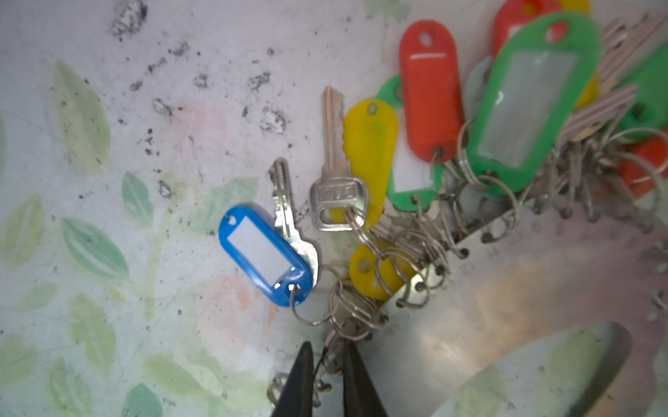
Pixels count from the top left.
**If the blue tag at pixel (265, 254) is pushed straight away from the yellow tag at pixel (371, 152), which way does the blue tag at pixel (265, 254) slide in the image, right or left?**
Left

**Suppose someone at the camera is told the yellow tag at pixel (371, 152) is leftward of the blue tag at pixel (265, 254). Were they told the truth?**
No

**If the red tag at pixel (430, 89) and the green tag at pixel (531, 104) were both pushed rightward across the camera's view, which of the green tag at pixel (531, 104) or the red tag at pixel (430, 89) would be in the lead?**
The green tag

